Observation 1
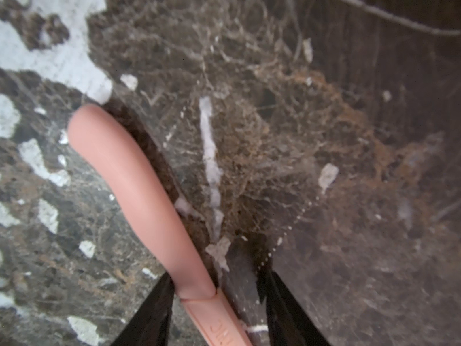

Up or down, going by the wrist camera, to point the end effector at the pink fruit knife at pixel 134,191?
Up.
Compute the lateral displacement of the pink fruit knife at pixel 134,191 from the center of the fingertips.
Left: 3.1 centimeters.
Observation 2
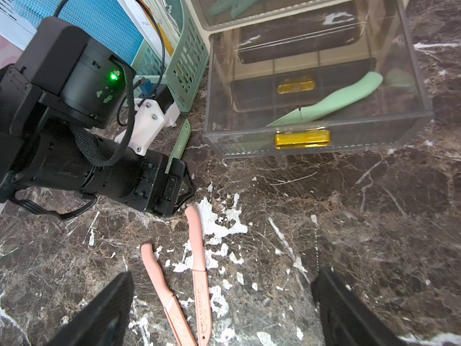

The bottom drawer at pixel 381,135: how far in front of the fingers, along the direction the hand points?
Around 12.6 centimeters.
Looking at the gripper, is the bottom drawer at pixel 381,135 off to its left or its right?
Right.
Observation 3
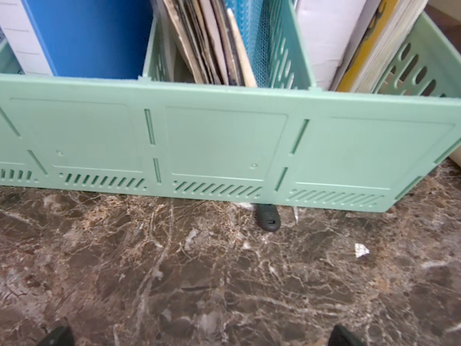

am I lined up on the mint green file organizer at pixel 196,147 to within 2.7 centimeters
Nope.
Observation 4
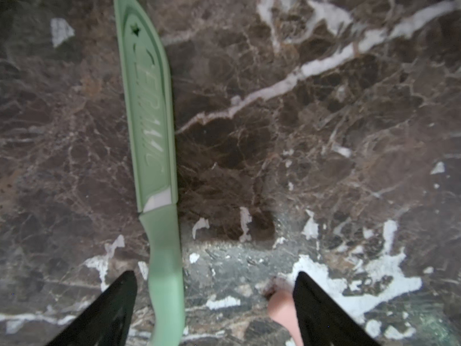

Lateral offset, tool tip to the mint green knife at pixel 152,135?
Left: 2.7 centimeters.
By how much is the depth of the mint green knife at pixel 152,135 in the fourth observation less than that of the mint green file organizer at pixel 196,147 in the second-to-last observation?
6.4 centimeters.
